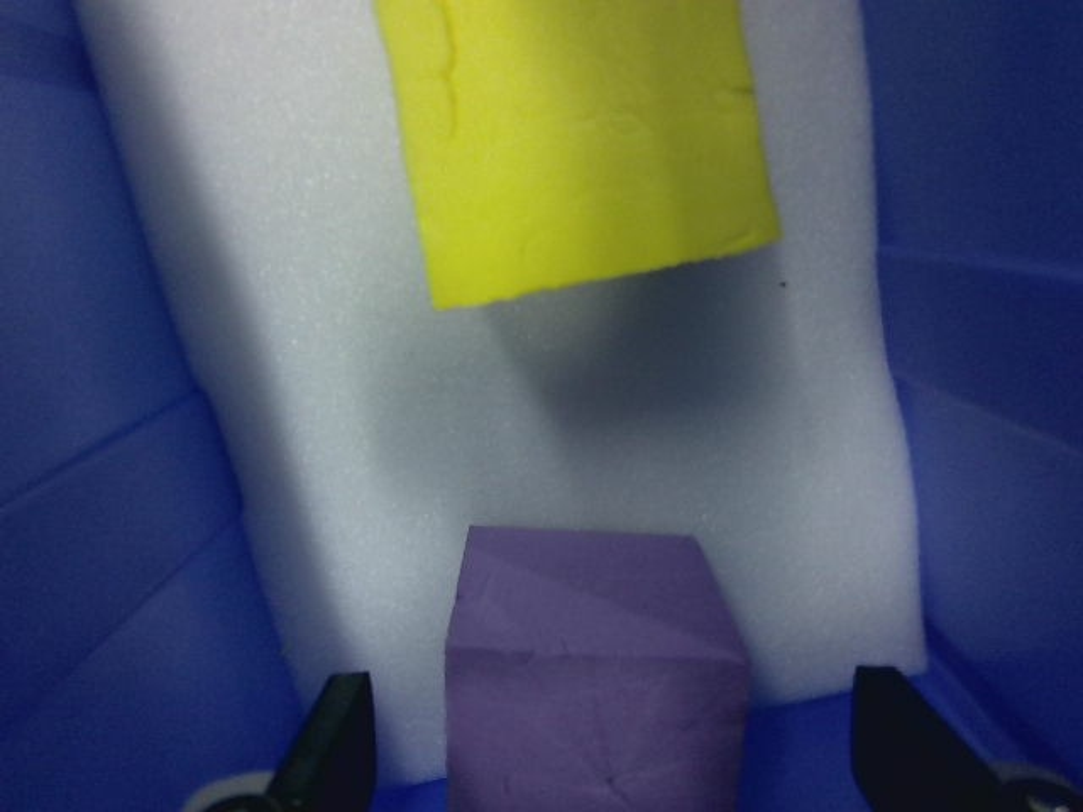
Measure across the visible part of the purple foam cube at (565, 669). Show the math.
Physical size ≈ 5.9 cm
Opposite edges: (445, 669), (750, 669)
Size in pixels = 750 − 445 = 305 px
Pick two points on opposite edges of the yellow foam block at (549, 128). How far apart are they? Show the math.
Physical size ≈ 5.6 cm
Opposite edges: (403, 157), (753, 90)
Size in pixels = √((753 − 403)² + (157 − 90)²) = 356 px
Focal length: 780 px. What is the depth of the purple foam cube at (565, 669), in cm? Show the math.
Depth = focal length × physical size / size in pixels = 780 × 5.9 / 305 = 15.1 cm
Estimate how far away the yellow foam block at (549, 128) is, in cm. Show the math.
Depth = focal length × physical size / size in pixels = 780 × 5.6 / 356 = 12.3 cm
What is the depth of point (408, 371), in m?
0.19
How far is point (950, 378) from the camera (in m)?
0.17
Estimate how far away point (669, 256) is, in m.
0.12
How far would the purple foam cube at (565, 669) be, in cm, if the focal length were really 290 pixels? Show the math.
Depth = focal length × physical size / size in pixels = 290 × 5.9 / 305 = 5.6 cm
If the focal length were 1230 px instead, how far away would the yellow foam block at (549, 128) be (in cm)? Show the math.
Depth = focal length × physical size / size in pixels = 1230 × 5.6 / 356 = 19.3 cm
